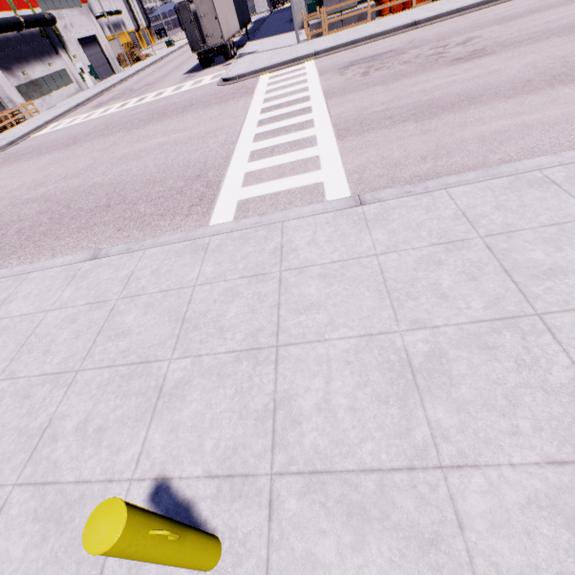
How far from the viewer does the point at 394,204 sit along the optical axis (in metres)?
4.74

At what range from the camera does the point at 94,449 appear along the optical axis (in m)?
2.98

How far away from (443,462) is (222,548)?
1745 mm

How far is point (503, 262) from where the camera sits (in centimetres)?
348

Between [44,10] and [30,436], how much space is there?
49.8 meters

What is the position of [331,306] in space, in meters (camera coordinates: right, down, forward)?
(0.52, 0.22, 3.59)

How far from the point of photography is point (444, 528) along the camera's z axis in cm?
202

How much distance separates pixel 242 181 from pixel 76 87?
42.7 metres

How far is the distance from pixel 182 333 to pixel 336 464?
7.78 ft

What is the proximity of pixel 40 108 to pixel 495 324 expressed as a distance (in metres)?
42.7

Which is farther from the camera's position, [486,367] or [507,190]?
[507,190]

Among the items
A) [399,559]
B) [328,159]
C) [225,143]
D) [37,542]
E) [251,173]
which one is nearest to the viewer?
[399,559]

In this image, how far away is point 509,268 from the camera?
3.39 meters

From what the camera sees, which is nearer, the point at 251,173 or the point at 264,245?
the point at 264,245

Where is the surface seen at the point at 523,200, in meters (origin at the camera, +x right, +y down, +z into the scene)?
(3.12, -1.16, 4.14)

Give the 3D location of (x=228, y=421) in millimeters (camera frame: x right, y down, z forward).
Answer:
(-561, 1274, 2872)

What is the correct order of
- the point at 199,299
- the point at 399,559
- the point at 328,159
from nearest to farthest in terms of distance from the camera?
the point at 399,559
the point at 199,299
the point at 328,159

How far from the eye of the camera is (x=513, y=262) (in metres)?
3.45

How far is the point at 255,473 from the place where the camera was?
8.21 ft

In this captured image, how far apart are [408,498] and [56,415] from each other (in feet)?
12.0

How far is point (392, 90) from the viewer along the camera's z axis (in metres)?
9.51

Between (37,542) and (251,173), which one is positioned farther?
(251,173)

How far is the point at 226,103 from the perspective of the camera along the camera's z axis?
45.1 feet
